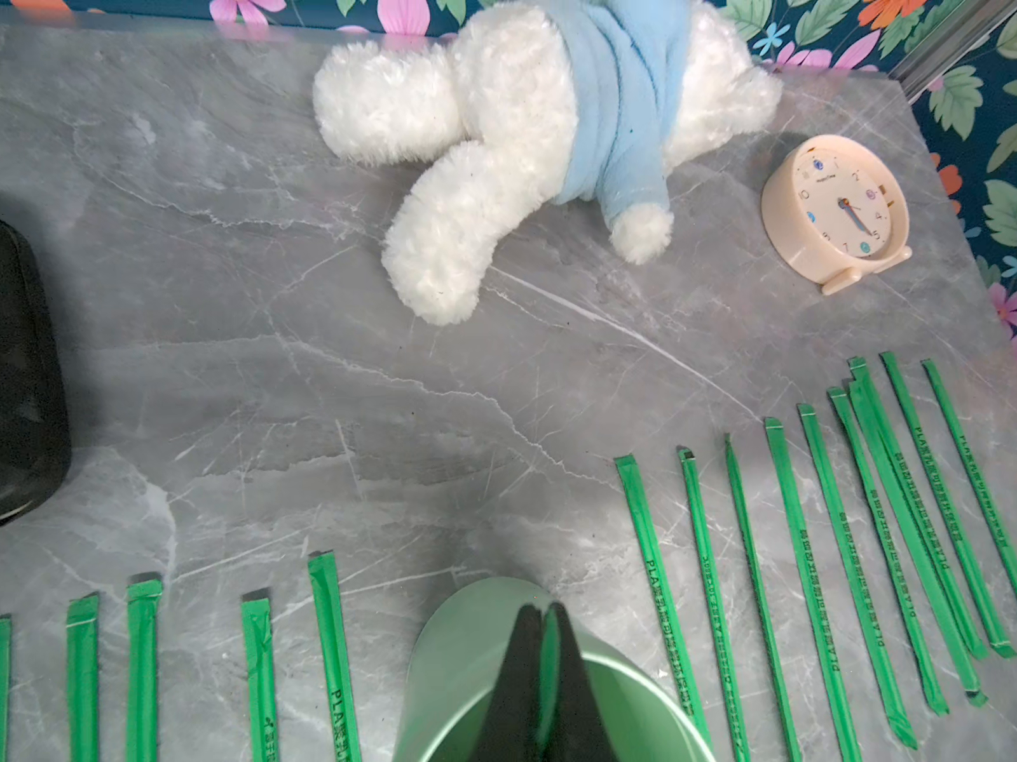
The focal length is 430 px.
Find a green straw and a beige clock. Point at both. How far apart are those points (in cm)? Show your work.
Green straw: pixel (1016, 573), depth ≈ 35.6 cm
Beige clock: pixel (833, 204), depth ≈ 38.2 cm
Offset in the image plane ≈ 32.8 cm
Depth offset = 38.2 - 35.6 = 2.6 cm
Distance = √(offset in the image plane² + depth offset²) = √(32.8² + 2.6²) = 32.9 cm
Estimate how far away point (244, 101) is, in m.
0.307
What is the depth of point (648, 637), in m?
0.276
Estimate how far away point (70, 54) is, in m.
0.288
